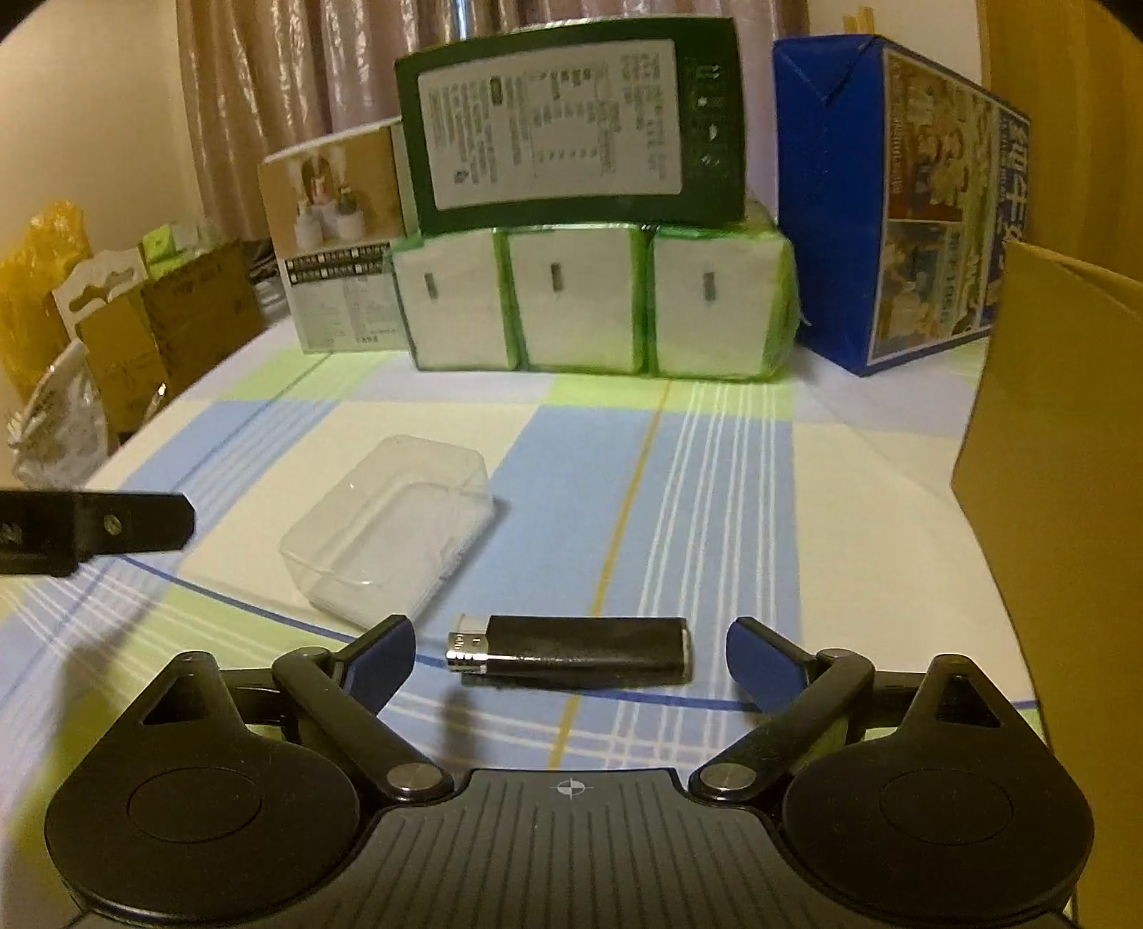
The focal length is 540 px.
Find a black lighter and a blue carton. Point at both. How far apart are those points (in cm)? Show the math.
Black lighter: pixel (572, 651), depth ≈ 16.9 cm
Blue carton: pixel (894, 194), depth ≈ 24.0 cm
Difference in the image plane ≈ 30.1 cm
Depth difference = 24.0 - 16.9 = 7.1 cm
Straight-line distance = √(difference in the image plane² + depth difference²) = √(30.1² + 7.1²) = 30.9 cm
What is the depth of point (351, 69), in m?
0.99
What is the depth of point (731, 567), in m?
0.20
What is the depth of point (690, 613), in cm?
18.9
